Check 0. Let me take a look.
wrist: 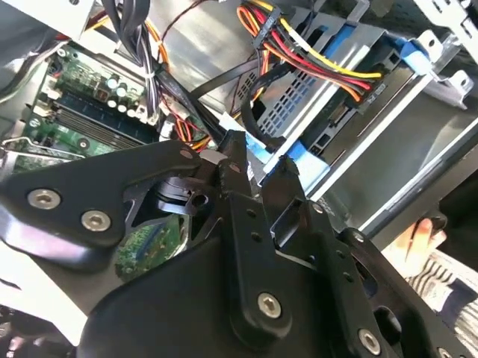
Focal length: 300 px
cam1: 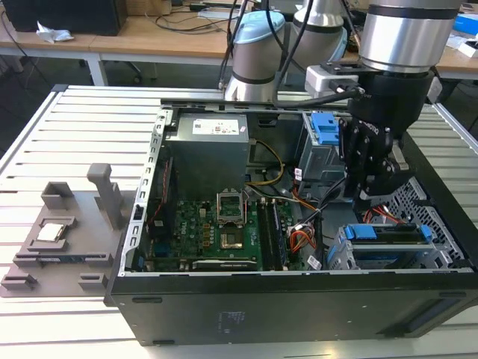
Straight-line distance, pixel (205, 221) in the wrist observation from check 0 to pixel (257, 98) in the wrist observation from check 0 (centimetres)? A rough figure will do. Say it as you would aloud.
Sixteen centimetres
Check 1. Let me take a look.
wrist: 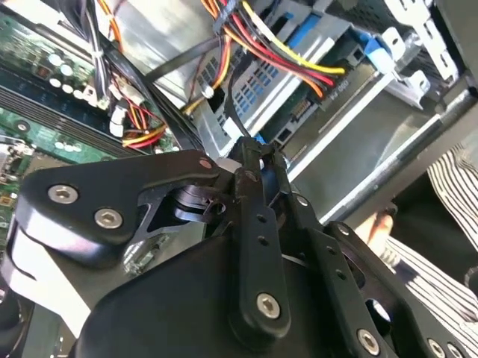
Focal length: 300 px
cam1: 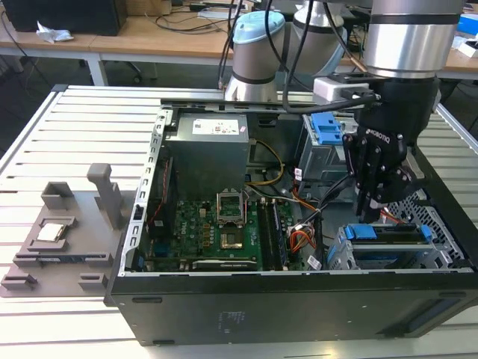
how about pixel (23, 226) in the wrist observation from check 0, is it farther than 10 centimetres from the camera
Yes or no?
No
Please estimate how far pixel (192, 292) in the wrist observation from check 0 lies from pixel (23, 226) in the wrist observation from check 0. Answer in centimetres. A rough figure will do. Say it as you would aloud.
Four centimetres
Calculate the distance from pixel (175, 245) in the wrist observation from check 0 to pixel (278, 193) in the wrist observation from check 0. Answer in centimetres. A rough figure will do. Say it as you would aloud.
Nineteen centimetres
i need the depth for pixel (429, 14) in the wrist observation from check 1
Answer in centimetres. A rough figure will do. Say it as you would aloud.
Thirteen centimetres
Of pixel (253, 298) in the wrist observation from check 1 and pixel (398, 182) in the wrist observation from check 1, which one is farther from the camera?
Pixel (398, 182) in the wrist observation from check 1
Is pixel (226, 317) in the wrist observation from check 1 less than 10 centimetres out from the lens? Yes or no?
Yes
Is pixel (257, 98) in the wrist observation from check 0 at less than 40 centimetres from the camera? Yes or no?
Yes
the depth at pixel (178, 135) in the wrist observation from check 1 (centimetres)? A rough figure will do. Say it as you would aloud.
Twenty-two centimetres
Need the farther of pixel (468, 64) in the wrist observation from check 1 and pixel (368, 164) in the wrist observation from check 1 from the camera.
Pixel (368, 164) in the wrist observation from check 1
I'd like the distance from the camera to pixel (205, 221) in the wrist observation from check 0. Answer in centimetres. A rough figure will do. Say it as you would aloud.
Eleven centimetres
